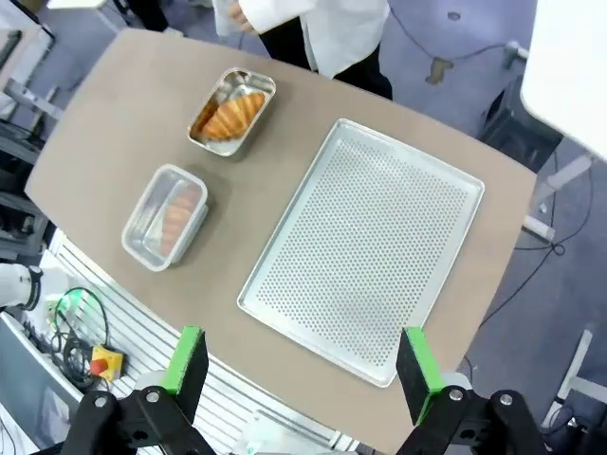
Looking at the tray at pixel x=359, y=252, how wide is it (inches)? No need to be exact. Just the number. 12
